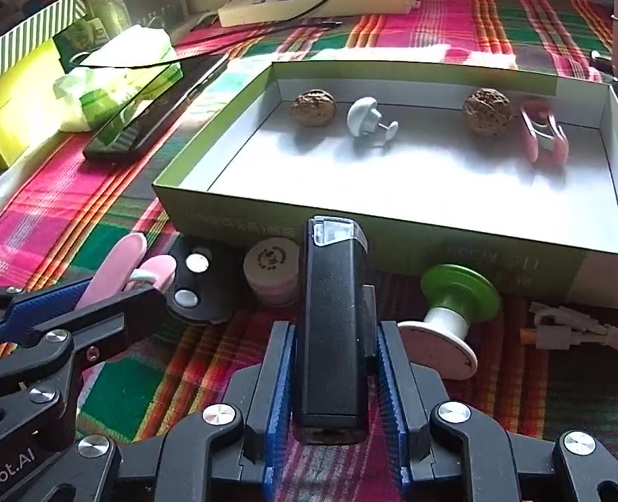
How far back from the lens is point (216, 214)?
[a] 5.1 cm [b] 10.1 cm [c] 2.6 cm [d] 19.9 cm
[d] 19.9 cm
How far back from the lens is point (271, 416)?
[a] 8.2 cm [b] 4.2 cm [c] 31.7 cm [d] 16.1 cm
[a] 8.2 cm
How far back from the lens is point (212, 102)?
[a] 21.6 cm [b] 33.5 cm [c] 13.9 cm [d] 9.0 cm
[b] 33.5 cm
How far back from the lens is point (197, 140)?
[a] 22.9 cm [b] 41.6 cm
[a] 22.9 cm
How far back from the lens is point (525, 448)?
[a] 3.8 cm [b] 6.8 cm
[b] 6.8 cm
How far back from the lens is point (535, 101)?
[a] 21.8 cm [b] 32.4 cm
[a] 21.8 cm
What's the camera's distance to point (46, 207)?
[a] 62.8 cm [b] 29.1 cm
[b] 29.1 cm
